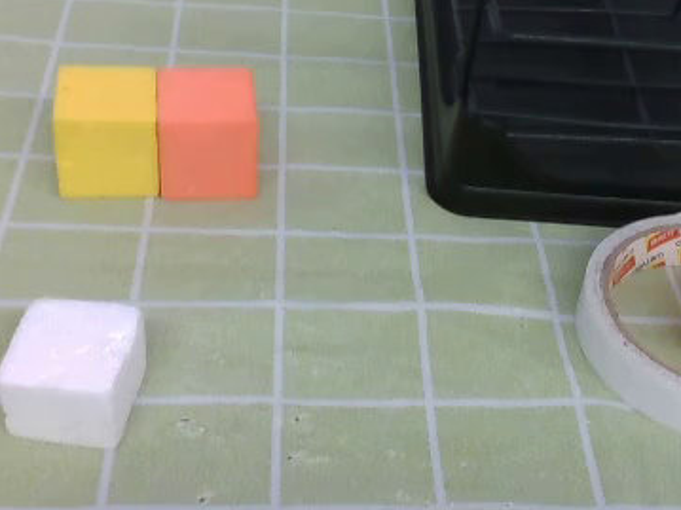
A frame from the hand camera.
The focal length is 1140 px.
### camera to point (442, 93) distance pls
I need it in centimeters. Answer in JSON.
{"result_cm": 46.2}

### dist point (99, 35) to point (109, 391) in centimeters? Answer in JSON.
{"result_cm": 24.4}

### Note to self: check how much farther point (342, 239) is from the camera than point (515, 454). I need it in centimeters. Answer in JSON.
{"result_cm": 7.4}

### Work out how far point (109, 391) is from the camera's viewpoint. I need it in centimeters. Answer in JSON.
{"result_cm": 34.0}

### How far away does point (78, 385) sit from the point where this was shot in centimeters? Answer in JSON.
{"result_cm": 34.1}

